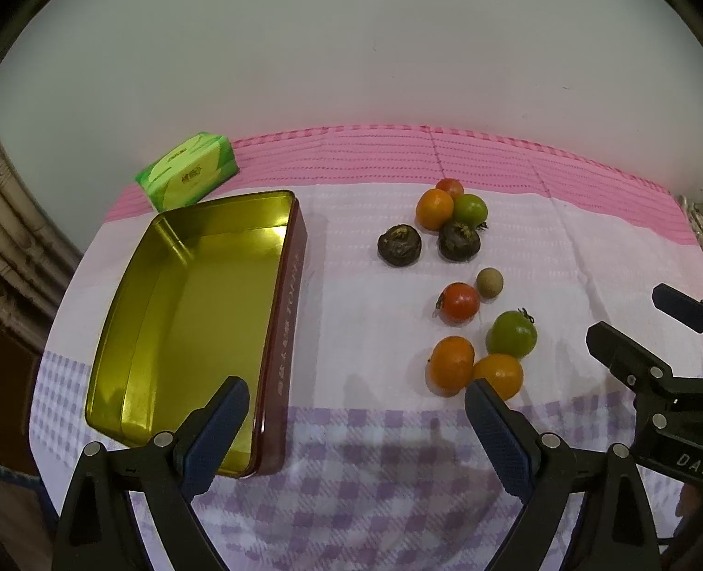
### Does the camera see the checked cloth @ (354, 505) at a greater distance than the gold-lined toffee tin @ (187, 309)?
A) Yes
B) No
B

### How far from the camera would you say pixel (307, 277) is?
A) 0.167m
B) 0.253m
C) 0.111m
B

### Find the depth of pixel (510, 238).
A) 0.260m
B) 0.157m
A

